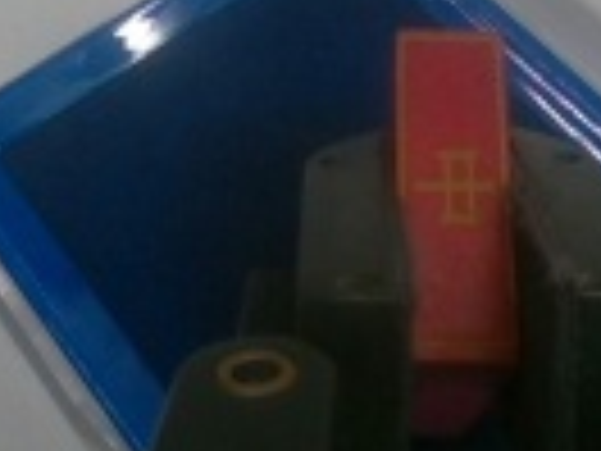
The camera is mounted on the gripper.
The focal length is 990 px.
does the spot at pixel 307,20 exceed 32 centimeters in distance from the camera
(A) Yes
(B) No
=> B
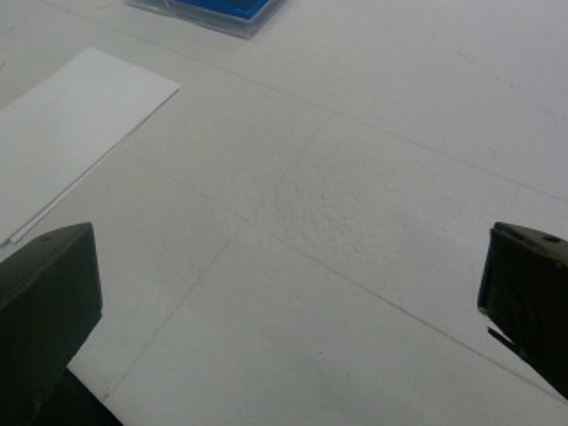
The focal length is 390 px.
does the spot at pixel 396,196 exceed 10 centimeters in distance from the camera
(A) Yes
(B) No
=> A
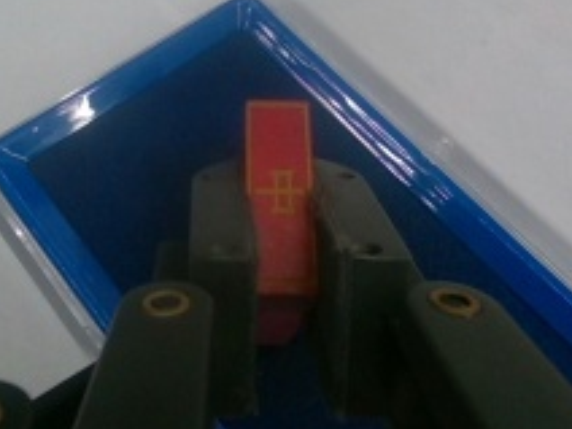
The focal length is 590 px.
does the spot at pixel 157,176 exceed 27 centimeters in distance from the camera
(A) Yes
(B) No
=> B
